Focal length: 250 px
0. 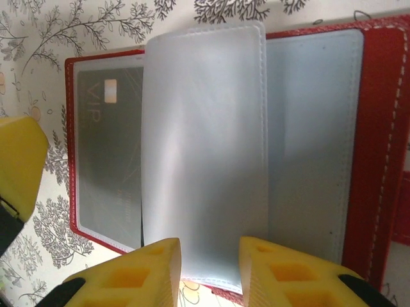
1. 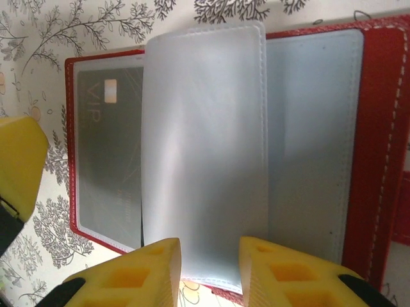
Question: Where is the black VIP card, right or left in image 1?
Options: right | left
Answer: left

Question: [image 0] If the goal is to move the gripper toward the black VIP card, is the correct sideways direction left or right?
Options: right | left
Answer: left

